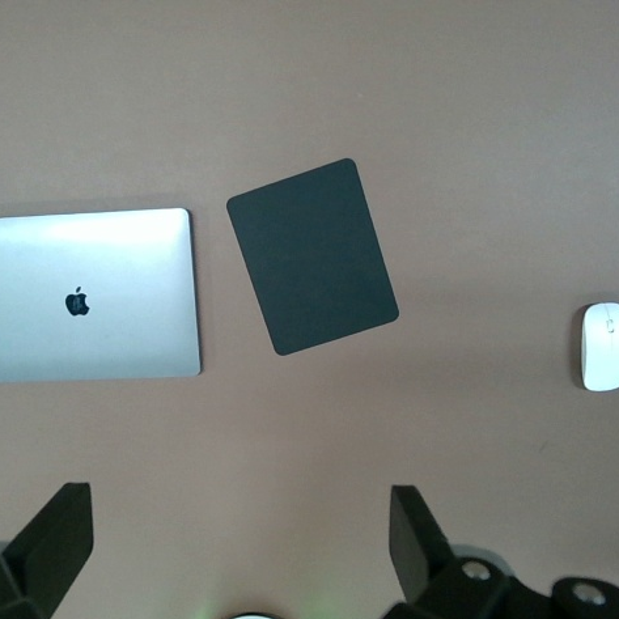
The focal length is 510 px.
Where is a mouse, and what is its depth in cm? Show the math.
Pixel: (606, 321)
Opposite edges: (607, 302), (607, 390)
Size in pixels = 390 − 302 = 88 px
True size ≈ 11.1 cm
Distance from the camera = focal length × true size ÷ size in pixels = 510 × 11.1 ÷ 88 = 64.3 cm
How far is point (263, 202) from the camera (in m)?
0.622
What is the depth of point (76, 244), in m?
0.631
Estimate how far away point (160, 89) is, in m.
0.603
